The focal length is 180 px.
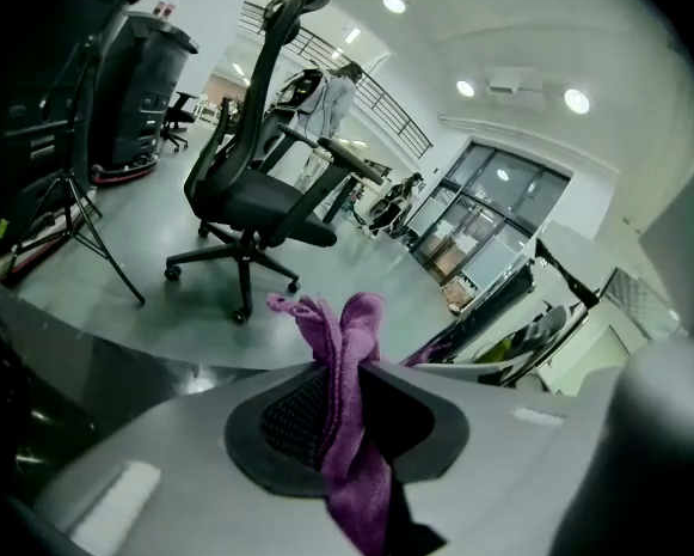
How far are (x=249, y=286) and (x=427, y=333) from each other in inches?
77.21

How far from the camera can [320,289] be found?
1299 millimetres

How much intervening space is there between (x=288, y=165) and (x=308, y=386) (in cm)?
160.4

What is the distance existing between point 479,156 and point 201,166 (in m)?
6.553

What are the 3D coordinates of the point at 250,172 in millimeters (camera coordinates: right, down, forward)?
(-431, -471, 672)

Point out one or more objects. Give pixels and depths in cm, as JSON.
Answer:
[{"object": "office chair", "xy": [258, 194], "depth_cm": 53.5}, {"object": "purple cloth", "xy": [360, 324], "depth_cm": 11.4}]

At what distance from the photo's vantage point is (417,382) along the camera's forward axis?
3.06 inches

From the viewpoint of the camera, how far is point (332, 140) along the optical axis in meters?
0.381

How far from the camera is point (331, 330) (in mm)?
105

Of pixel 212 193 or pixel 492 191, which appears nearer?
pixel 212 193

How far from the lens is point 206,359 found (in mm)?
494

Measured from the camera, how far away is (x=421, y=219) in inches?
206.51

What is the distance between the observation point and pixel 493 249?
3.649 meters

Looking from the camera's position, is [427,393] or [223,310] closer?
[427,393]

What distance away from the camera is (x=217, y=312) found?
635 millimetres

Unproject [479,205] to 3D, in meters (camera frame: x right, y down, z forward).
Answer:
(3.580, -1.931, 4.029)

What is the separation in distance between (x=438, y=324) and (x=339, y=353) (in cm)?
276.2

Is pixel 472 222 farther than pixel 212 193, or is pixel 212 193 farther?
pixel 472 222
